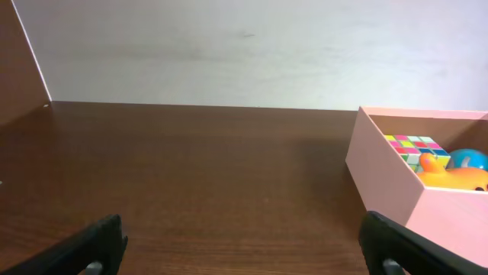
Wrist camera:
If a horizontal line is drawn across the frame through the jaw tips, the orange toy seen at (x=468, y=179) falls above it.
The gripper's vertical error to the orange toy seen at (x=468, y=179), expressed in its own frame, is 9.8 centimetres down.
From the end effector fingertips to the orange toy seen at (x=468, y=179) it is 32.7 centimetres.
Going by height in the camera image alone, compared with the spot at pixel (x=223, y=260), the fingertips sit higher.
